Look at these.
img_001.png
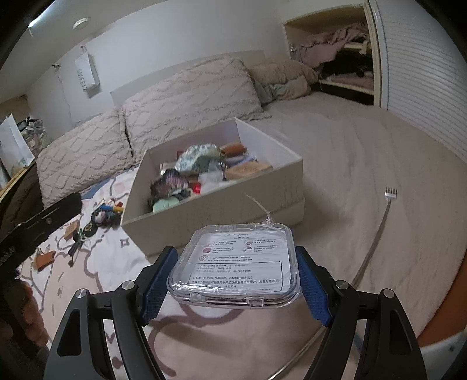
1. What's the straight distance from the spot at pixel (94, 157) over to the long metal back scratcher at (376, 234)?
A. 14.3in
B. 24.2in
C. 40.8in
C. 40.8in
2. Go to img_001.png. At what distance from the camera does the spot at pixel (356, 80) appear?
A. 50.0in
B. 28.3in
B. 28.3in
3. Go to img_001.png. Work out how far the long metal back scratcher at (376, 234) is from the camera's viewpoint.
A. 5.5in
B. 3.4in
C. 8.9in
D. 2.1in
C. 8.9in
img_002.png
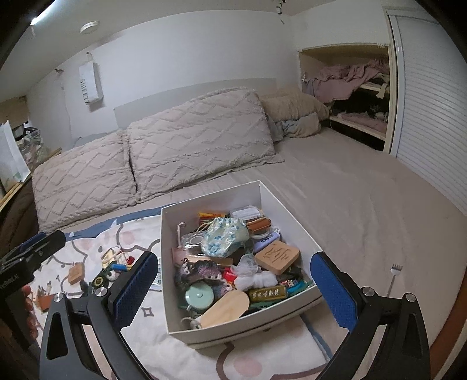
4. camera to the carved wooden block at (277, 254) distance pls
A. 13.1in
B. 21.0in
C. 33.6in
A. 13.1in
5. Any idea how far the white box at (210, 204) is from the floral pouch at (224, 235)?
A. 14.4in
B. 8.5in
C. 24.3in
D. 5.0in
D. 5.0in
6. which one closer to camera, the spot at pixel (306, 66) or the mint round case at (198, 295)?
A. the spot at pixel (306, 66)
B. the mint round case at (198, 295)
B. the mint round case at (198, 295)
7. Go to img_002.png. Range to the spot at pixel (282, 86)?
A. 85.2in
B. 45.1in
B. 45.1in
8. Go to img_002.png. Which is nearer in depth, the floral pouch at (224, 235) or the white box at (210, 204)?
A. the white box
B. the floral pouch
B. the floral pouch
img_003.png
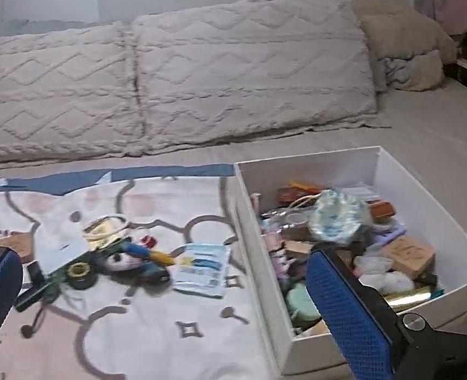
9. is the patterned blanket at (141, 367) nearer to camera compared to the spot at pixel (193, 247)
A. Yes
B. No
A. Yes
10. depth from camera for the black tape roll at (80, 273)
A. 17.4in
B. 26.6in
A. 17.4in
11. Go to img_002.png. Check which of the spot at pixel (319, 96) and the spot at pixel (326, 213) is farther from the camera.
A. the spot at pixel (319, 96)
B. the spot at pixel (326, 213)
A. the spot at pixel (319, 96)
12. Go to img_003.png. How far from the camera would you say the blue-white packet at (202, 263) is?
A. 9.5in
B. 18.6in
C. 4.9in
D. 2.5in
B. 18.6in
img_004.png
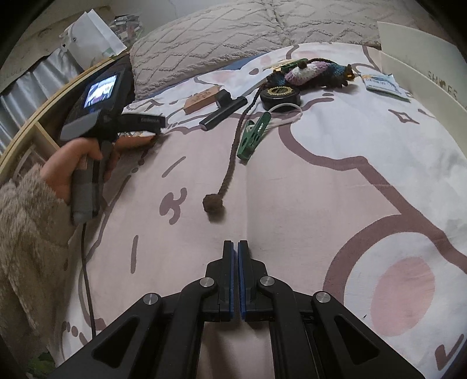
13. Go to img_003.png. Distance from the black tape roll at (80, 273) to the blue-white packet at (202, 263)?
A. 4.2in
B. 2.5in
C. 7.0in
C. 7.0in
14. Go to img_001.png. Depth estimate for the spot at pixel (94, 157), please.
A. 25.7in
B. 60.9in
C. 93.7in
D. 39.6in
A. 25.7in
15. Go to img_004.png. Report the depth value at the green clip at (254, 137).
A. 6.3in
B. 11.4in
A. 6.3in
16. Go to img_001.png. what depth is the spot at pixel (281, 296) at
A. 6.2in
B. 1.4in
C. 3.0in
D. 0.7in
C. 3.0in
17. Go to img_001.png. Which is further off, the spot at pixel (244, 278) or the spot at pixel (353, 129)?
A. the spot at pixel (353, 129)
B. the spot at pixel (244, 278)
A. the spot at pixel (353, 129)
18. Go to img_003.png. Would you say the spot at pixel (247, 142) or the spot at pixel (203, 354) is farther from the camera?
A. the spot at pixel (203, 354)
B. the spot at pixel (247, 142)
B. the spot at pixel (247, 142)
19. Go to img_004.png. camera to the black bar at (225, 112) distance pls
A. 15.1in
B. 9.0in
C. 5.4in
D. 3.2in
B. 9.0in
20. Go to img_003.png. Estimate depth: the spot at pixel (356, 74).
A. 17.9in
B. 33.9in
B. 33.9in
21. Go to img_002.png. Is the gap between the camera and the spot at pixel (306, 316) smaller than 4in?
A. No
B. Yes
A. No
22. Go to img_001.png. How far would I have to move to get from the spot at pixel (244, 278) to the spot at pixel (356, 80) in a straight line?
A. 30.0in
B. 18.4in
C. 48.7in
C. 48.7in
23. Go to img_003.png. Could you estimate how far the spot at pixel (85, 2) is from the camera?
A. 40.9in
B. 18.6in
A. 40.9in
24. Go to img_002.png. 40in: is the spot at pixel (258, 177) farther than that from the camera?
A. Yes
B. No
B. No
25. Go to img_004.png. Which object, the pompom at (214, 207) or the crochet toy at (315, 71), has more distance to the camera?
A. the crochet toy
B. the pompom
A. the crochet toy
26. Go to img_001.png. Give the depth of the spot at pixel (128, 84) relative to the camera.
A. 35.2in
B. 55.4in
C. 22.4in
A. 35.2in
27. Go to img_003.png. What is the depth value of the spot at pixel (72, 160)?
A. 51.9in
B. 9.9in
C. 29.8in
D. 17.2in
C. 29.8in
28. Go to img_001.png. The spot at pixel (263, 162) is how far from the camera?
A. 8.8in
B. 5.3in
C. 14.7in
C. 14.7in
